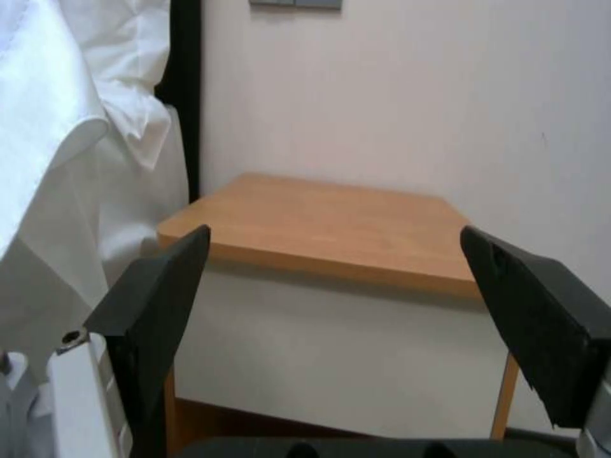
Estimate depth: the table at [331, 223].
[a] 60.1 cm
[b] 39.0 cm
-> [b] 39.0 cm
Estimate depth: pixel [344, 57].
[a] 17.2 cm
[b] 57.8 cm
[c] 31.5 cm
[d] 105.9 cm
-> [b] 57.8 cm
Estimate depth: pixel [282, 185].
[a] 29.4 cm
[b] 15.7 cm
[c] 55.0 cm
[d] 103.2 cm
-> [c] 55.0 cm
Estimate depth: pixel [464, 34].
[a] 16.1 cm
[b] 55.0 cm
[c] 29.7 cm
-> [b] 55.0 cm
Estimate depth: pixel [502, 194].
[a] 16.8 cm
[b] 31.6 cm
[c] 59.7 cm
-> [c] 59.7 cm
